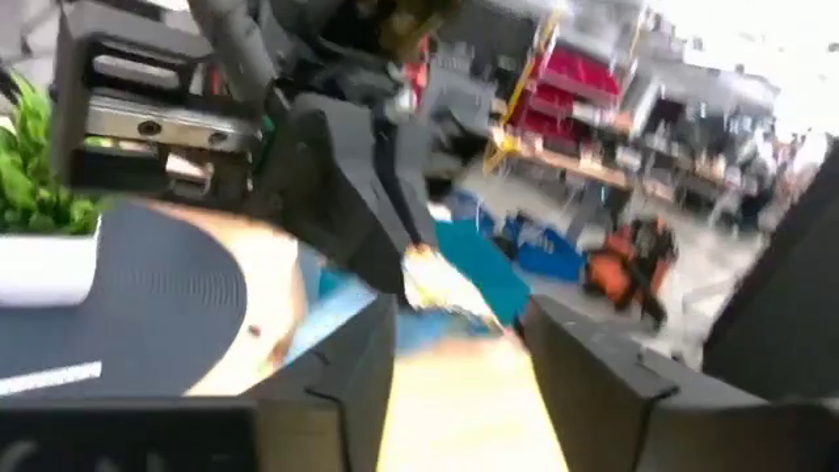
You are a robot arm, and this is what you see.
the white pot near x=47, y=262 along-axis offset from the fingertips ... 18.5 cm.
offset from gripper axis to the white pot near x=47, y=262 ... Left: 28.5 cm / down: 6.9 cm.
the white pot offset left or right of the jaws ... Left: 28.5 cm.
